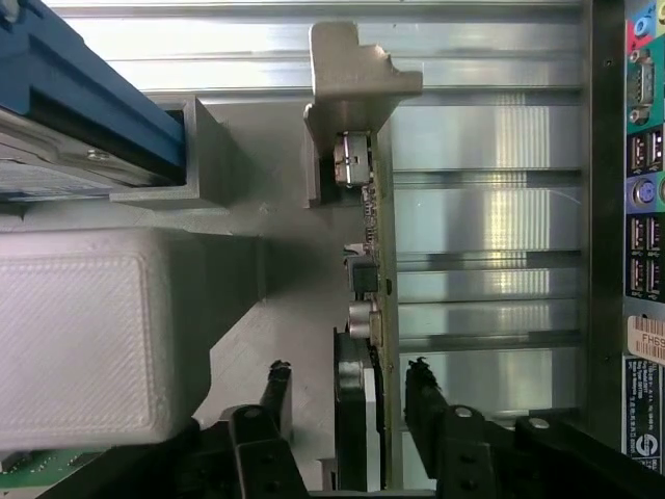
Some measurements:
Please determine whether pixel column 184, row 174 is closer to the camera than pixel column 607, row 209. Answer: yep
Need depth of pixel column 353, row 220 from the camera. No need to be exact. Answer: 193 millimeters
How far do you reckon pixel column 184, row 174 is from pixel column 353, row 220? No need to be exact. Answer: 78 millimeters
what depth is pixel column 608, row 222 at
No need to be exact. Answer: 182 millimeters
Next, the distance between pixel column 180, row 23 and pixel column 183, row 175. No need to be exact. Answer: 91 millimeters
